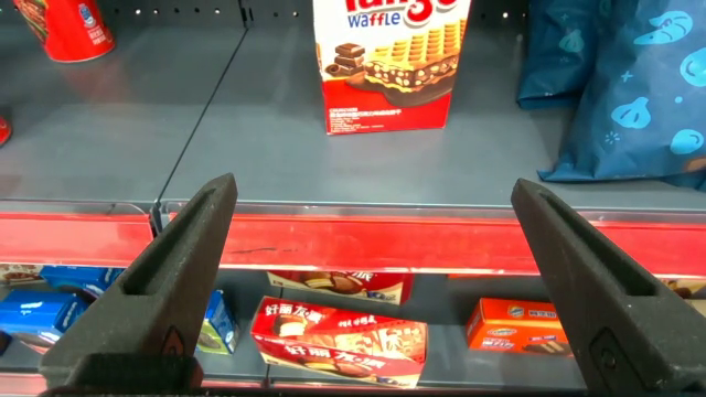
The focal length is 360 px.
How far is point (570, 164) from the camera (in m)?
0.248
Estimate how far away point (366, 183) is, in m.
0.258
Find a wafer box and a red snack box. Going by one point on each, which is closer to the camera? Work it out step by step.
Wafer box: pixel (388, 40), depth ≈ 24.2 cm
Red snack box: pixel (361, 346), depth ≈ 49.0 cm
Depths: 24.2 < 49.0
Answer: wafer box
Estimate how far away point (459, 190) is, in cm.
25.2
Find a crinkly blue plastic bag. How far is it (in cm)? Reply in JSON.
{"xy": [638, 128], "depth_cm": 21.3}
